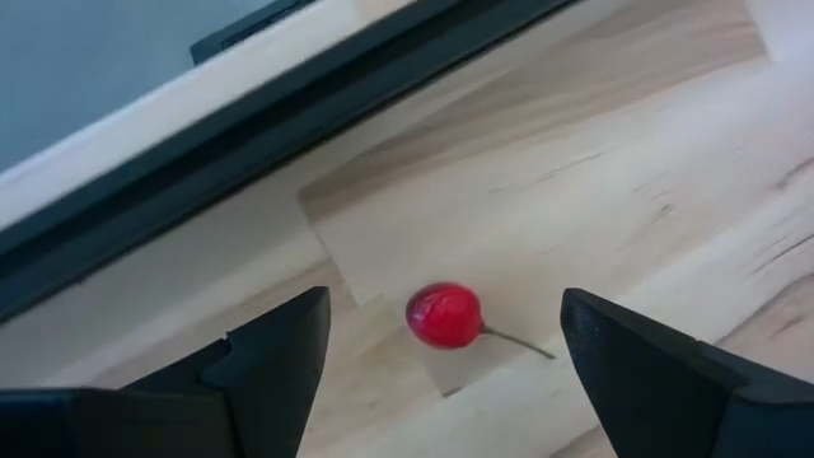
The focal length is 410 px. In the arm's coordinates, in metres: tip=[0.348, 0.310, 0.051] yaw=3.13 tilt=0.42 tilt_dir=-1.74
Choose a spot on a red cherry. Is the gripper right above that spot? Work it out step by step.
Red cherry: pixel (444, 316)
Where the gripper would land: (440, 299)
Gap right in the picture ≈ 0.001 m
Gap up in the picture ≈ -0.005 m
Picture right, in the arm's axes = (cos(yaw), sin(yaw)) = (cos(3.13), sin(3.13)) = (-1.000, 0.012)
Picture up, in the arm's axes = (-sin(yaw), cos(yaw)) = (-0.012, -1.000)
Move = gap right × picture right + gap up × picture up = 0.001 × (-1.000, 0.012) + (-0.005) × (-0.012, -1.000) = (-0.001, 0.005) m
New position = tip + move = (0.348, 0.310) + (-0.001, 0.005) = (0.347, 0.315) m
Length of the move = √((-0.001)² + 0.005²) = 0.005 m
Lined up (within 0.02 m)? 0.005 < 0.02, so yes
